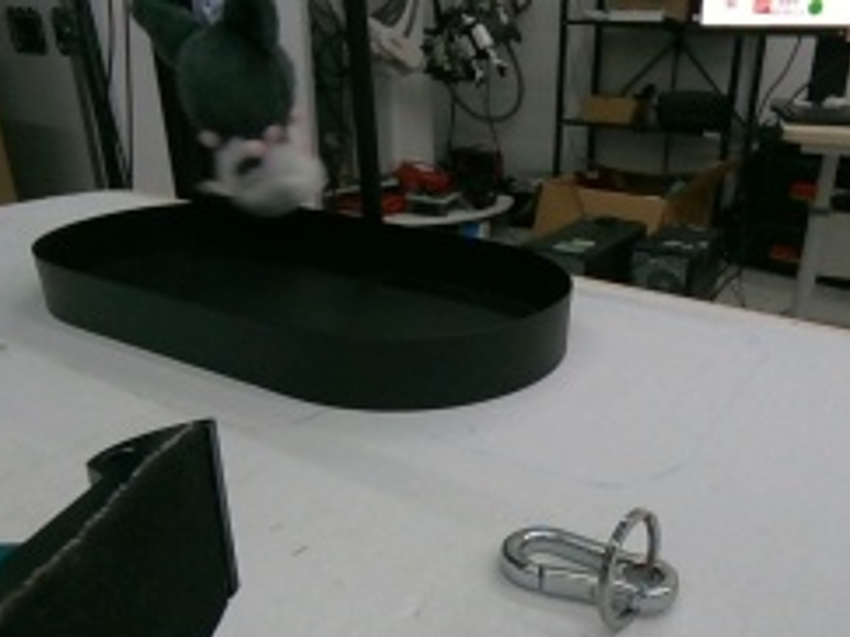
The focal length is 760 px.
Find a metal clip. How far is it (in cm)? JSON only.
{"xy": [627, 586], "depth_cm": 19.5}
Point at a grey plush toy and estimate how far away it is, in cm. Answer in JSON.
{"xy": [225, 57], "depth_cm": 39.6}
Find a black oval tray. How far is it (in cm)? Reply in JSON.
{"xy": [344, 309], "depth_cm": 39.1}
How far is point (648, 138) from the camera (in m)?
3.127
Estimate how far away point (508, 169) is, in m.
3.414
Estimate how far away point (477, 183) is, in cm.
329.1
